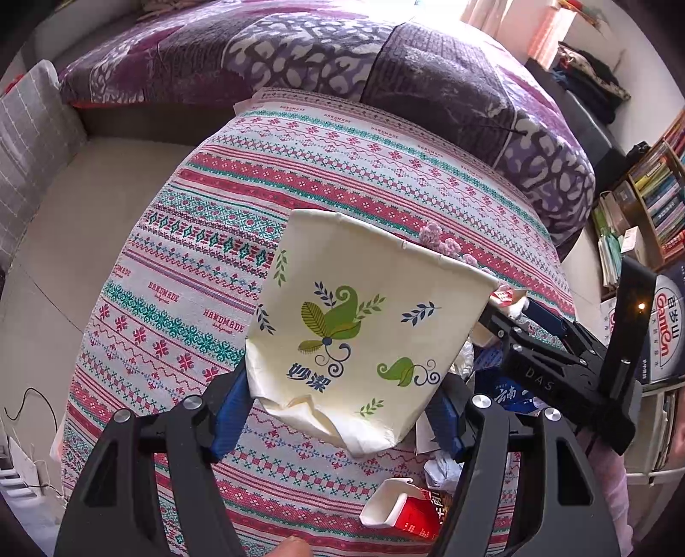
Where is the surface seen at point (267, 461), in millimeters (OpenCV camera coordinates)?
(-59, 150, 180)

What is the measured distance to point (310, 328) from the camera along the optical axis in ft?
0.30

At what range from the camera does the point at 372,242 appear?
0.09 m

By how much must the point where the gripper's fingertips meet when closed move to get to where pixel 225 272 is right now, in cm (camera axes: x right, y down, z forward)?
(-10.4, -4.6, 10.0)

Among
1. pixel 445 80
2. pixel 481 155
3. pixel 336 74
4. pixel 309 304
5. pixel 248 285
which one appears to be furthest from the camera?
pixel 481 155

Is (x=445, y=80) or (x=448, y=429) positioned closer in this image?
(x=448, y=429)

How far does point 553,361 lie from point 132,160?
39.70 inches

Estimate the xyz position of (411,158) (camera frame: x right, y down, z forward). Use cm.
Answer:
(9.7, -16.5, 31.0)

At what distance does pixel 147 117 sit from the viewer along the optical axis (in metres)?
0.48

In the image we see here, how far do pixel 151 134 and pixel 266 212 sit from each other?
0.69m

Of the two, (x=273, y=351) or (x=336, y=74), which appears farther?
(x=336, y=74)

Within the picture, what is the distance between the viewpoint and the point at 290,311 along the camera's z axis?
94 mm

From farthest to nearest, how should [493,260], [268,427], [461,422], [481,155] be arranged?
[481,155]
[493,260]
[268,427]
[461,422]

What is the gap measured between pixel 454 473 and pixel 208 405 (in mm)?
191

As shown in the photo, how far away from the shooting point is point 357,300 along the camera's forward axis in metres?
0.09

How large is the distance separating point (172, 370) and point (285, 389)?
6.68 inches

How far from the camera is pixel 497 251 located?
0.922 ft

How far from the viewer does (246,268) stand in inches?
9.30

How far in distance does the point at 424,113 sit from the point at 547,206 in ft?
0.99

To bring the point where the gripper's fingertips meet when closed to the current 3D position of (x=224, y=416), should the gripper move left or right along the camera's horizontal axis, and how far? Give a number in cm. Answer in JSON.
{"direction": "left", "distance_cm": 3.6}

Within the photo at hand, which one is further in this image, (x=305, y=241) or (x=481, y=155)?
(x=481, y=155)

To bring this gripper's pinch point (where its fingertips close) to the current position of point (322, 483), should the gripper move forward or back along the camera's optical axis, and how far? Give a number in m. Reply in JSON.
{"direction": "forward", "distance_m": 0.049}

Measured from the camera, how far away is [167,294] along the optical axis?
0.702 ft

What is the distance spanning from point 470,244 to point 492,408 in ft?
0.82

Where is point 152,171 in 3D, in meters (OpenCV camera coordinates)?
(-0.534, -0.324, 0.573)

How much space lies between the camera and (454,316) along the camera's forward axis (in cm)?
8.2

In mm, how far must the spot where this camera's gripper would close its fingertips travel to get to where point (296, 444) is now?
120
